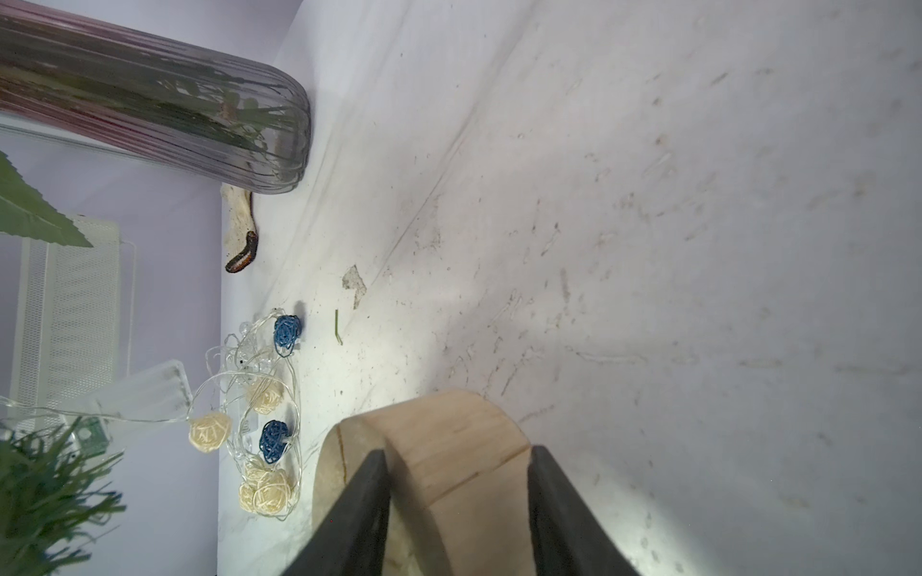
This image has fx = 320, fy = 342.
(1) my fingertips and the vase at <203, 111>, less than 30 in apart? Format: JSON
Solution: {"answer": true}
